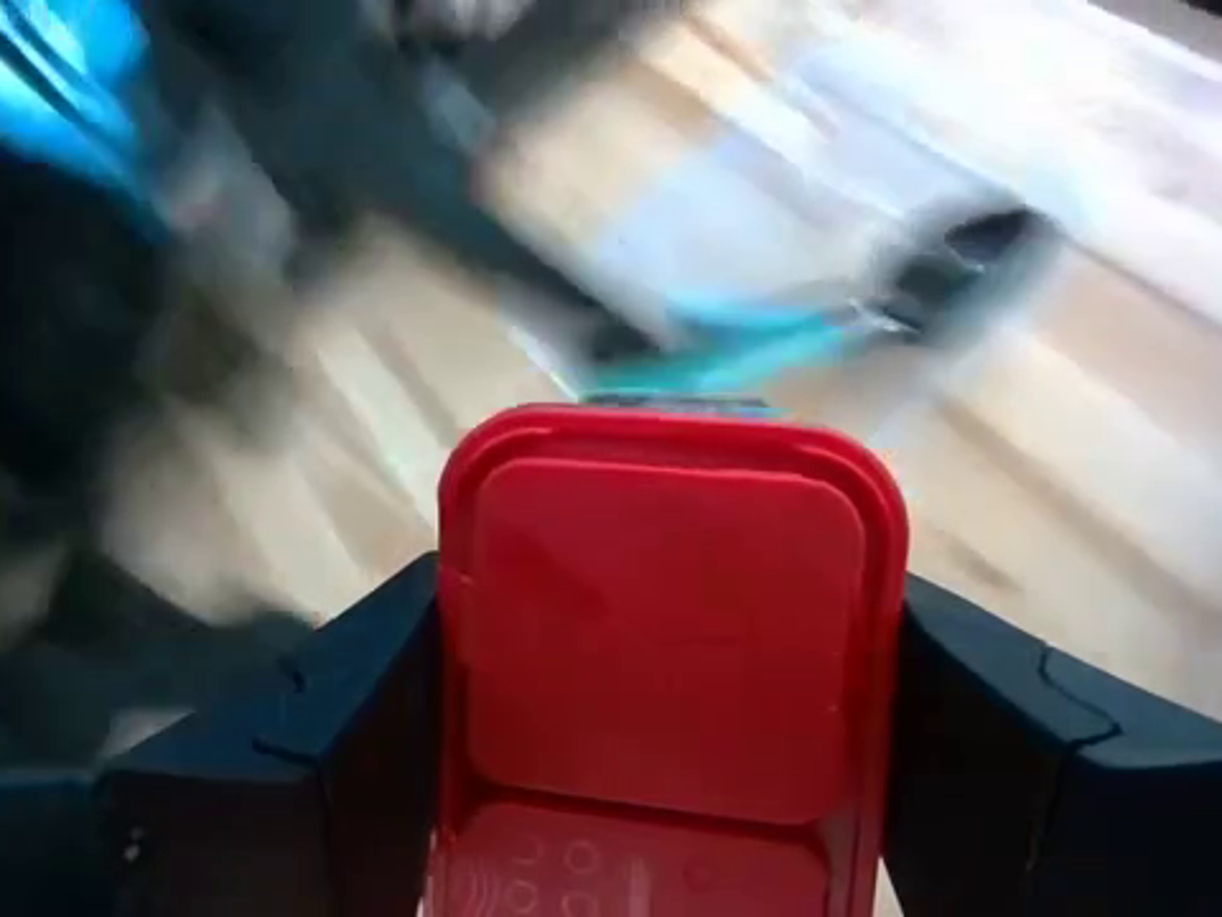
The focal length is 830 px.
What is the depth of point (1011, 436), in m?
0.343
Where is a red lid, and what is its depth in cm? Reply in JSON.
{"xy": [675, 546], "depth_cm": 8.0}
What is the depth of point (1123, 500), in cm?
32.1
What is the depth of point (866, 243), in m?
0.396
